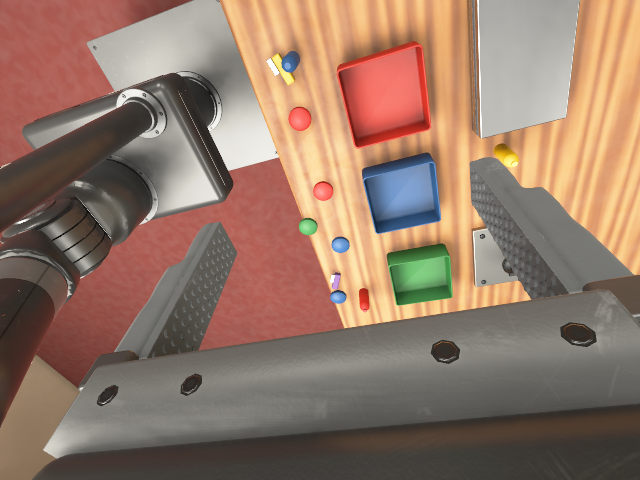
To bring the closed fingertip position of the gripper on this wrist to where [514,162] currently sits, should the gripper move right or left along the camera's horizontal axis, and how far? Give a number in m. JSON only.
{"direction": "right", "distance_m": 0.340}

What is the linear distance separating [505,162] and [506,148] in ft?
0.115

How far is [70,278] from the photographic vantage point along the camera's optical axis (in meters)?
0.495

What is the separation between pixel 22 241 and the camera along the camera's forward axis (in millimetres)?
473

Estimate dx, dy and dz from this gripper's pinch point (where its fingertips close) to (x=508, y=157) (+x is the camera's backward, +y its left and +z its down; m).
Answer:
(-0.466, -0.334, -0.137)

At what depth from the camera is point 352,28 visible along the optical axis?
565mm

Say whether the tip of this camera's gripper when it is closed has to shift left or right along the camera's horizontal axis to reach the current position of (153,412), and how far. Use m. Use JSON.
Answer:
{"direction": "left", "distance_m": 0.042}

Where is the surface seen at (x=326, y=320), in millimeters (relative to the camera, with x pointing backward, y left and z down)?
(-2155, -41, 509)

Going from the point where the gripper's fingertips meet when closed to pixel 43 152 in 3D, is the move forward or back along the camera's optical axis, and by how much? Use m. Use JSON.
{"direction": "forward", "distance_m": 0.255}

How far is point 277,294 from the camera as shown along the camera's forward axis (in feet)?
6.700

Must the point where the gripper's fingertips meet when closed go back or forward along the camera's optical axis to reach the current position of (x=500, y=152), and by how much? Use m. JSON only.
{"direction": "forward", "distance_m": 0.491}

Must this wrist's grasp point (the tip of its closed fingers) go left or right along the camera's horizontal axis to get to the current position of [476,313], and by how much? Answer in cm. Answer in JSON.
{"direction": "right", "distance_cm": 2.0}

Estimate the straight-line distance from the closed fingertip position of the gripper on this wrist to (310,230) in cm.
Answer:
63.7

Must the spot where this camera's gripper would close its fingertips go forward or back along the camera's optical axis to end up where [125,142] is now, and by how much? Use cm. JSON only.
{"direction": "forward", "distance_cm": 38.9}

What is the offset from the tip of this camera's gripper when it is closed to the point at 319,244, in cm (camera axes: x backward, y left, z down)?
(-67.7, 1.1, 2.4)

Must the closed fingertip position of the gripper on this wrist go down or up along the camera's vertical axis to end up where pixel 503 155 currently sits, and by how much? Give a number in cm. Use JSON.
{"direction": "up", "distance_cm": 14.4}

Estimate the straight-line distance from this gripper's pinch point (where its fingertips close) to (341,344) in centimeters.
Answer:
9.3

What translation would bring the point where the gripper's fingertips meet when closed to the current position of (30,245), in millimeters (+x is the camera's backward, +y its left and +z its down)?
(-315, 408, 20)

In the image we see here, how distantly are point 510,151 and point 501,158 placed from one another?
18 mm

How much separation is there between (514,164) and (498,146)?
6.4 centimetres
